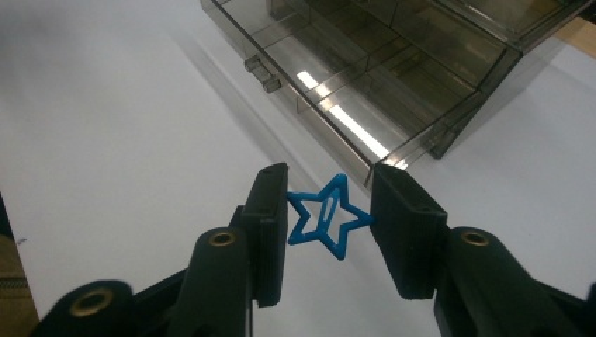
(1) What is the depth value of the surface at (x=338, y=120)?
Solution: 0.262 meters
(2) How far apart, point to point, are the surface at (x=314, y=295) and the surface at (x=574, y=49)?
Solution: 0.364 meters
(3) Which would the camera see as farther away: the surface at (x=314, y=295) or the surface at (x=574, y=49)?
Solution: The surface at (x=574, y=49)
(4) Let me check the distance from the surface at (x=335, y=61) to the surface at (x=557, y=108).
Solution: 0.207 meters
